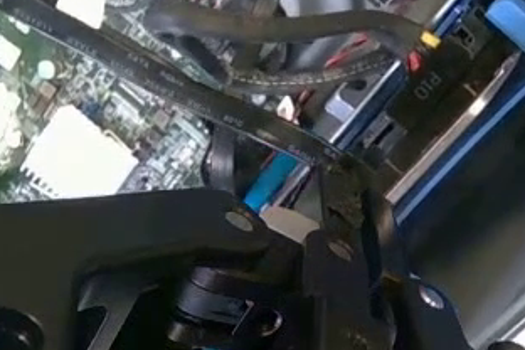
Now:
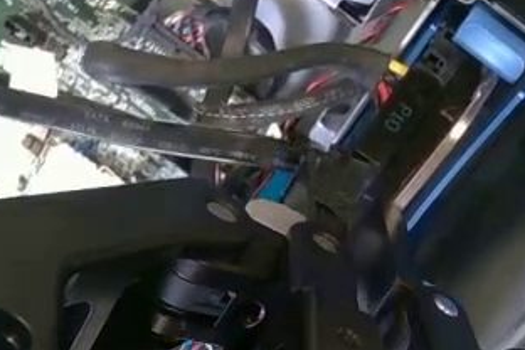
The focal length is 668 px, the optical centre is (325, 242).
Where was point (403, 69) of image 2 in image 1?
[434, 41]
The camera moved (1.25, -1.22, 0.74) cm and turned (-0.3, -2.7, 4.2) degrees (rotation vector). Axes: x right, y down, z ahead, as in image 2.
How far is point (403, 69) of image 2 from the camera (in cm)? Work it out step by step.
In image 1: (434, 41)
Lens distortion: small
Corrected for the turn = (434, 41) rotated by (0.3, 2.7, -4.2) degrees = (451, 27)
Disparity in x = 451 - 403 = 48 px
Pixels from centre = 451 - 325 = 126 px
Depth = (focal length · move right - pixels from centre · move ahead) / disparity = (668 · 1.25 - 126 · 0.74) / 48 = (835 - 93.24) / 48 = 741.76 / 48 = 15.5 cm
